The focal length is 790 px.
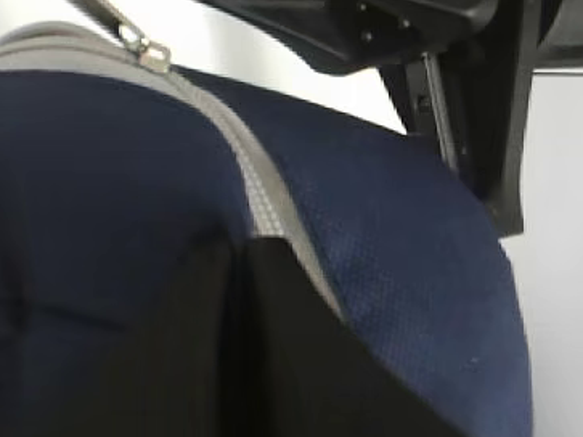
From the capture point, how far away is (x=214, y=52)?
1.440ft

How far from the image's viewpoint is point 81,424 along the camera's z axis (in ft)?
0.227

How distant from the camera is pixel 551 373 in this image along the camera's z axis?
2.622 feet

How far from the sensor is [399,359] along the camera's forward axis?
144 mm

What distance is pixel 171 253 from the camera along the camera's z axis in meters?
0.122

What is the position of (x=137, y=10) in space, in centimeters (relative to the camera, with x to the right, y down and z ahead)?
(-7.7, -10.4, 38.3)

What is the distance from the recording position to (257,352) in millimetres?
95

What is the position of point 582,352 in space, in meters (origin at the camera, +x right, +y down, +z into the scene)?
(0.267, 0.121, 0.781)

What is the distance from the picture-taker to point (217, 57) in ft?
1.450

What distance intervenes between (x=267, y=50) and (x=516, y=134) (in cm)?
29.8

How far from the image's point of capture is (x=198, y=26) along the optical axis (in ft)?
1.395

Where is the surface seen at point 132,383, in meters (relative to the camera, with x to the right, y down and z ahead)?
(-0.015, 0.016, 0.078)

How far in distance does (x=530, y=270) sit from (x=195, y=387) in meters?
0.739

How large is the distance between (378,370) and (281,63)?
0.427 m

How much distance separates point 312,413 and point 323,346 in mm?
14

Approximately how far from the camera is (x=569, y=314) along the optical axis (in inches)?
30.52
